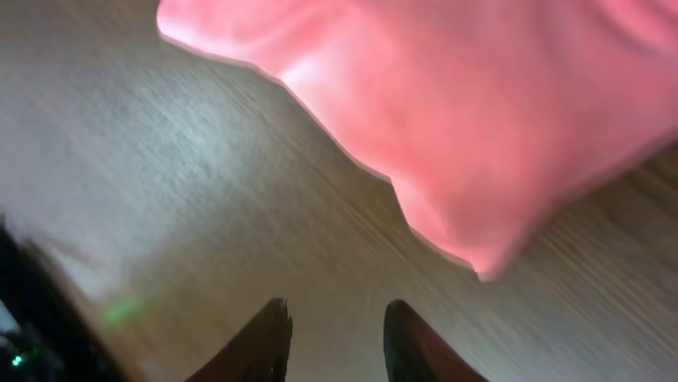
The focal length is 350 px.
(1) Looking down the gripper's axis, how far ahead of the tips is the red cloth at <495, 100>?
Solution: 2.0 in
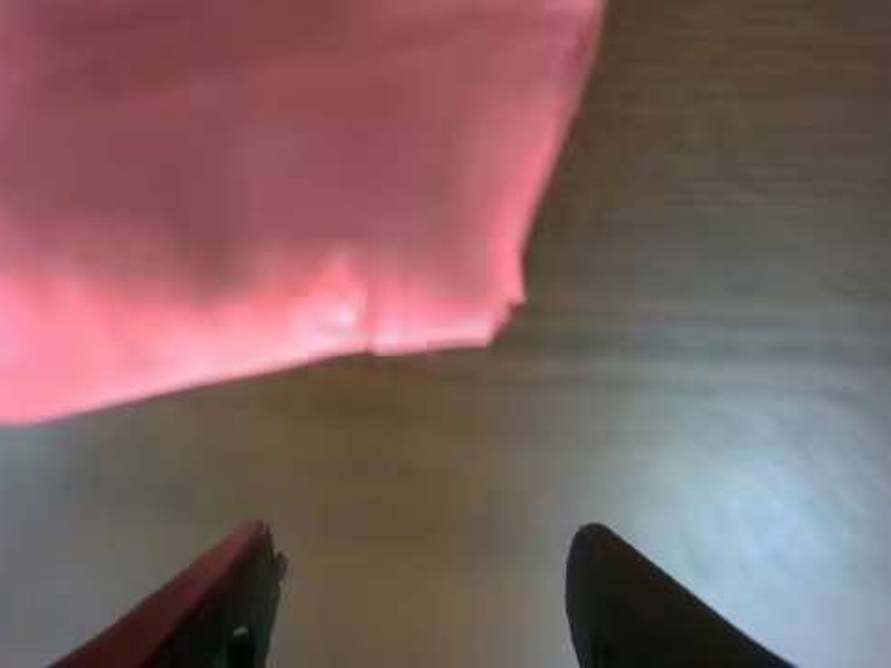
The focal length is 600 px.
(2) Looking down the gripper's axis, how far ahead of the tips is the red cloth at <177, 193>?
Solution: 3.3 in
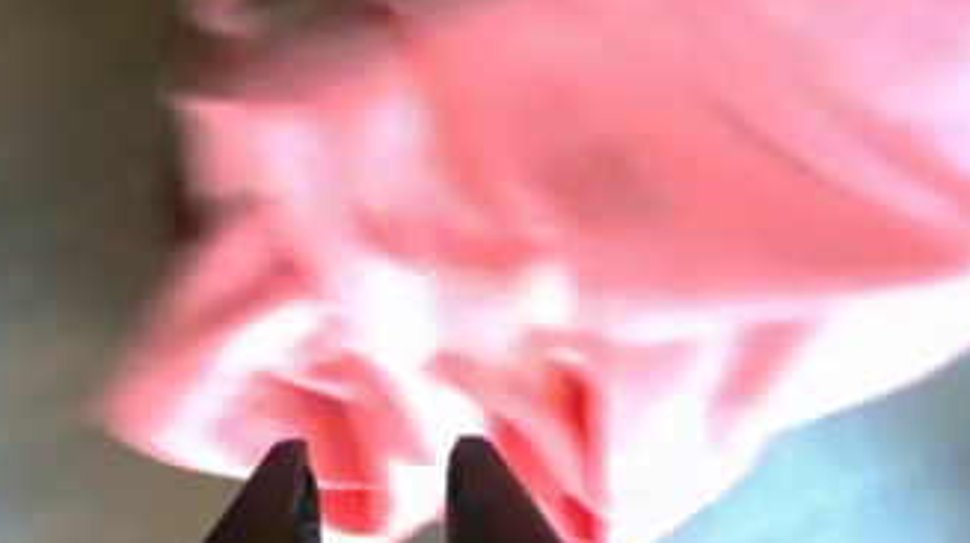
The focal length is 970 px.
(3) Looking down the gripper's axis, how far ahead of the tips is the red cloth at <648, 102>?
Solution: 3.1 in
